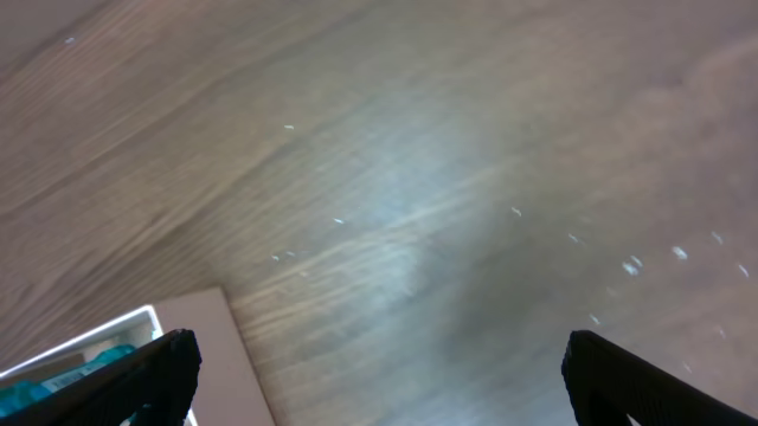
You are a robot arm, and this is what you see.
the translucent teal bottle at (x=25, y=392) from gripper fingertips (m) = 0.36
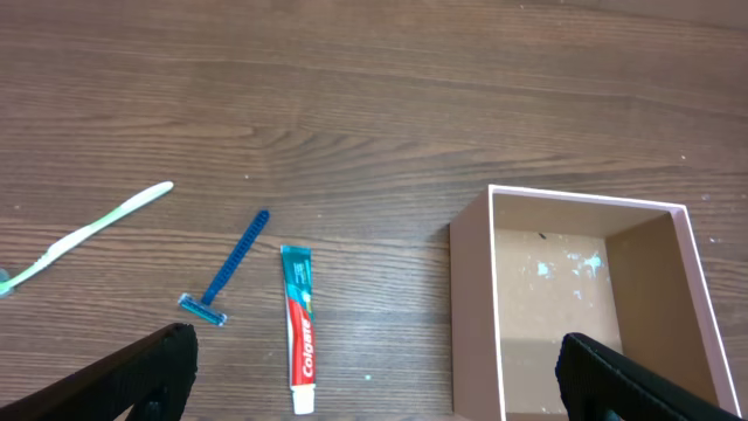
the pale green toothbrush at (x=157, y=191) from gripper fingertips (m) = 0.35
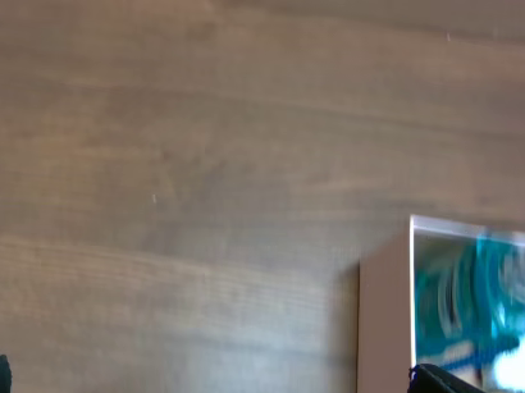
the bottle at (x=482, y=287) from gripper fingertips (m) = 0.27
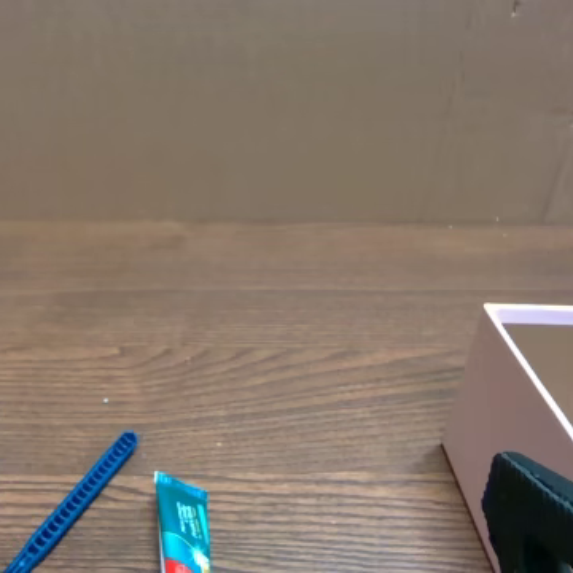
the toothpaste tube at (x=183, y=532) from gripper fingertips (m) = 0.17
